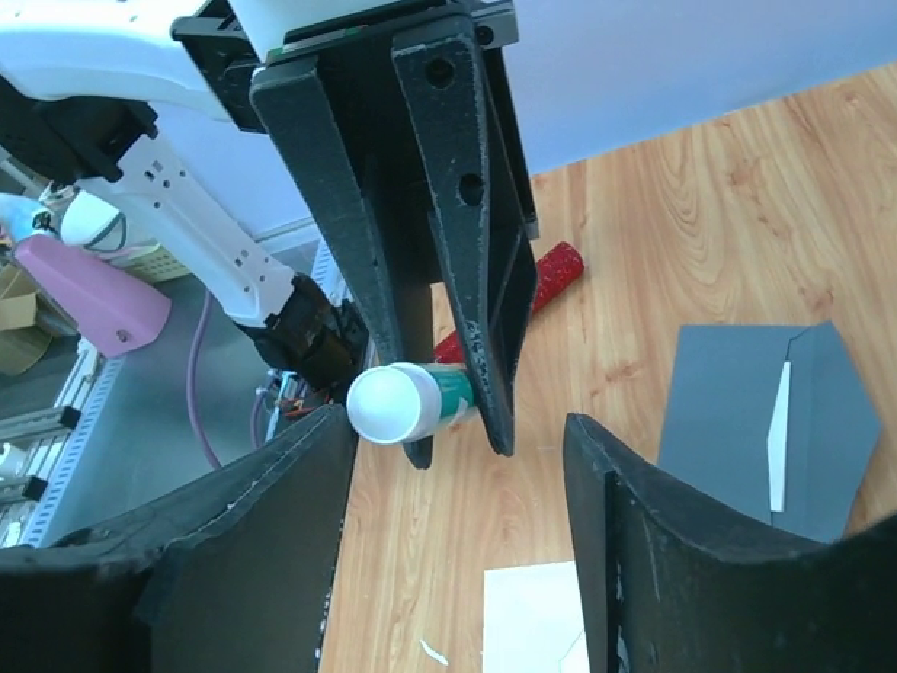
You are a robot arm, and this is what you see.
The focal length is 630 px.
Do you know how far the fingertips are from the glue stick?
The Euclidean distance from the gripper fingertips to the glue stick is 15mm.
